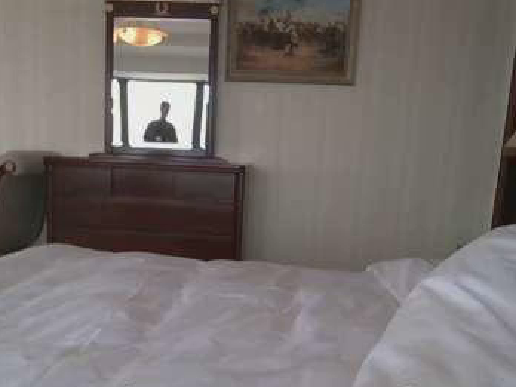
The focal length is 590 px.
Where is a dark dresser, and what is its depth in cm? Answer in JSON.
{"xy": [114, 203], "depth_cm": 336.0}
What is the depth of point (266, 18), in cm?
355.2
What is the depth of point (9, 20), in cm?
366.7
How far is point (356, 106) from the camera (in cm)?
362.3
